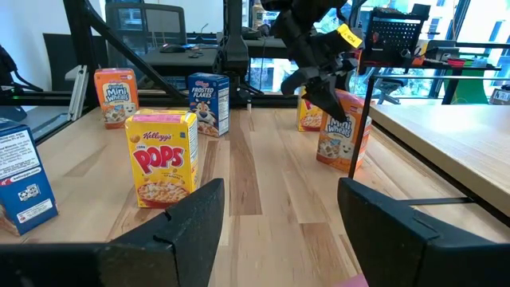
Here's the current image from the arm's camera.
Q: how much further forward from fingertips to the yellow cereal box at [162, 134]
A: 18.7 cm
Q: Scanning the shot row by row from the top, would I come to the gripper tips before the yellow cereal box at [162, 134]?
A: no
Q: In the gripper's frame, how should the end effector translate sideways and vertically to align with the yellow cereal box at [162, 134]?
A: left by 12.4 cm and down by 3.9 cm
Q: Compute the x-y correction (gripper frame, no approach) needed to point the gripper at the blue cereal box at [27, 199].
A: left by 27.1 cm and down by 10.4 cm
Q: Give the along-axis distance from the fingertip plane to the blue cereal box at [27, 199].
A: 15.0 cm
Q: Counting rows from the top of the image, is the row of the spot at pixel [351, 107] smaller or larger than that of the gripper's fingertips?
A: smaller
